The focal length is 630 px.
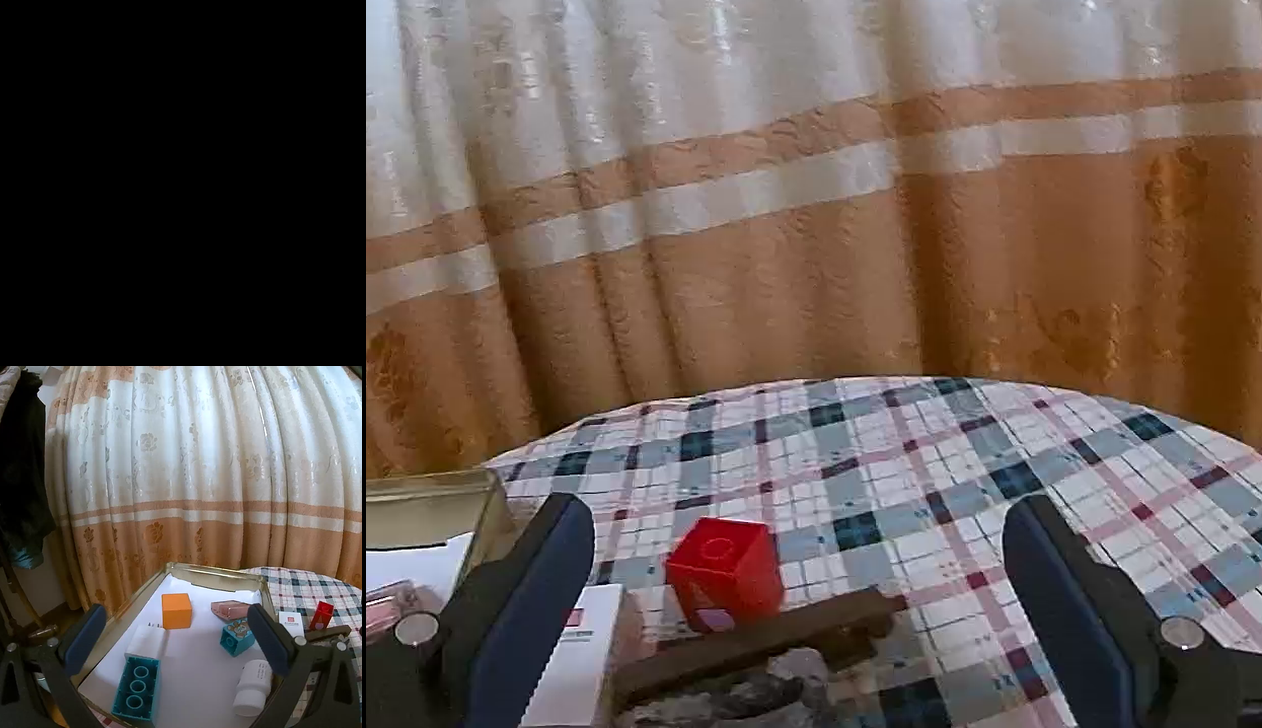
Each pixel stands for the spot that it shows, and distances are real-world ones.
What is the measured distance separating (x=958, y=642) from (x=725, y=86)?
384mm

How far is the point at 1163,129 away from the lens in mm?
541

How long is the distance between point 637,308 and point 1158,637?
0.442m

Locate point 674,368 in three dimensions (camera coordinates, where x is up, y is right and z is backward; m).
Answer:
(-0.004, -0.109, -0.482)

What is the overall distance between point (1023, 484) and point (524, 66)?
441 millimetres

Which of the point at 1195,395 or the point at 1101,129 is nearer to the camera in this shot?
the point at 1101,129

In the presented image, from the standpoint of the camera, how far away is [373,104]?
437 mm

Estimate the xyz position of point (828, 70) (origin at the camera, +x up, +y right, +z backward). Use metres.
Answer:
(0.197, 0.010, -0.388)

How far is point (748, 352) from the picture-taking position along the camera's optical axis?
18.69 inches

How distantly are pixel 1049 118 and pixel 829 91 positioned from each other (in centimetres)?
23.4

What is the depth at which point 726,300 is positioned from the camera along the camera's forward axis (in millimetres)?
460

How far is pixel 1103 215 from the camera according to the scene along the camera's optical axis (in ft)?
1.733

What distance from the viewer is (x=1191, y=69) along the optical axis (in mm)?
498

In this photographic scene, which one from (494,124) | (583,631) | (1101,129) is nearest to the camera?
(583,631)

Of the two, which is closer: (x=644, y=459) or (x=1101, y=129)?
(x=644, y=459)

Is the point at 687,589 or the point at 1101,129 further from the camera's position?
the point at 1101,129

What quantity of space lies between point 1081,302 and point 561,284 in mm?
476

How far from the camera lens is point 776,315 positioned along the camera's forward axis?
472 millimetres

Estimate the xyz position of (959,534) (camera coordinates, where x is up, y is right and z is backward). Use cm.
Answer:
(-7.8, 6.6, -27.1)

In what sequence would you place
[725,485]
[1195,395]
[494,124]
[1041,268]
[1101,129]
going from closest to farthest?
[725,485] → [494,124] → [1101,129] → [1041,268] → [1195,395]

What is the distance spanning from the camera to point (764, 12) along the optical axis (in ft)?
1.287

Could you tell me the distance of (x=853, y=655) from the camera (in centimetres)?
21.0

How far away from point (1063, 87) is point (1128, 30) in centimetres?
10.9
